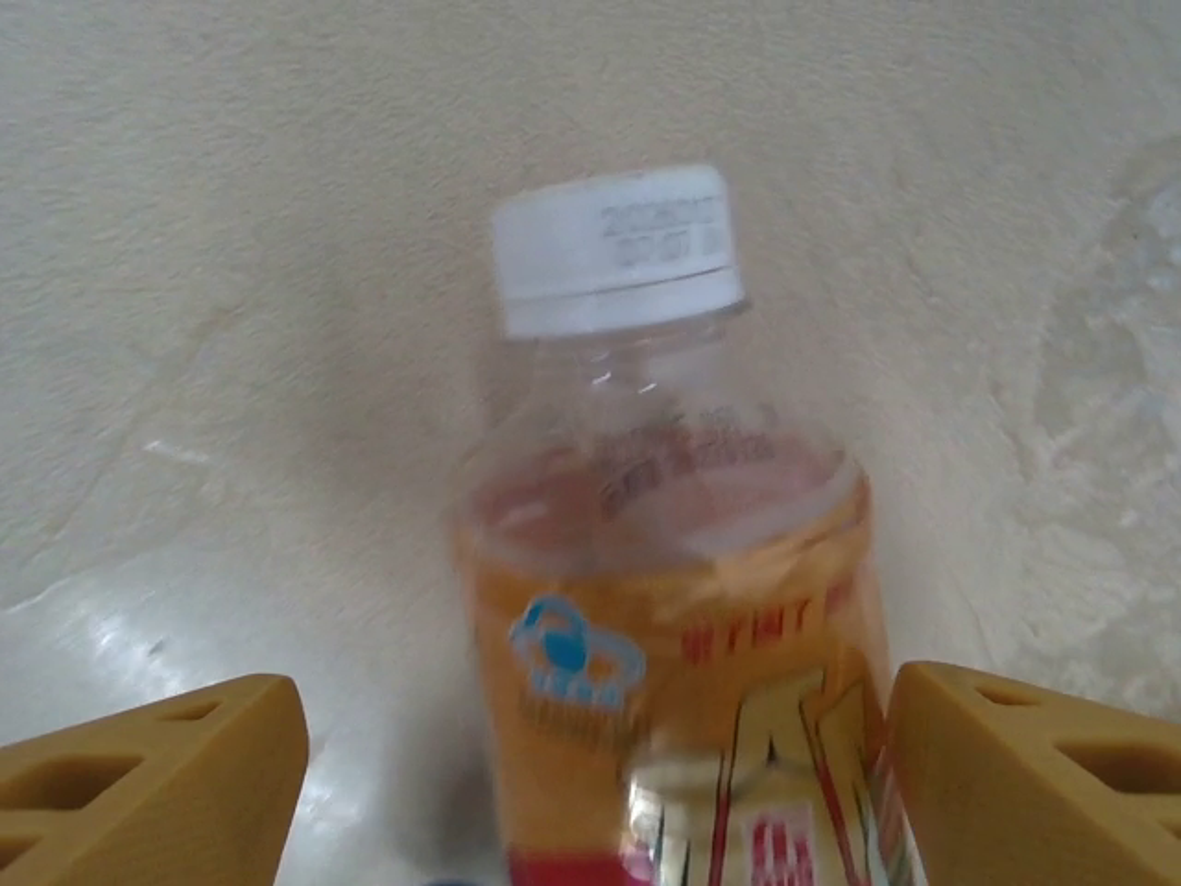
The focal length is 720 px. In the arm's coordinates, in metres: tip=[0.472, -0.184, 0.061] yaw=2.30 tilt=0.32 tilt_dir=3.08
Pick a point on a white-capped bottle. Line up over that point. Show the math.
White-capped bottle: pixel (665, 611)
Going straight down, the gripper lands at: (589, 700)
Error right in the picture: about 0.003 m
Error up in the picture: about 0.020 m
Picture right, in the arm's axes = (cos(yaw), sin(yaw)) = (cos(2.30), sin(2.30)) = (-0.666, 0.746)
Picture up, in the arm's axes = (-sin(yaw), cos(yaw)) = (-0.746, -0.666)
Move = error right * picture right + error up * picture up = 0.003 * (-0.666, 0.746) + 0.020 * (-0.746, -0.666) = (-0.017, -0.011) m
New position = tip + move = (0.472, -0.184) + (-0.017, -0.011) = (0.455, -0.195) m
Length of the move = sqrt((-0.017)^2 + (-0.011)^2) = 0.02025 m
Already lined up (within 0.02 m)? 0.02025 >= 0.02, so no
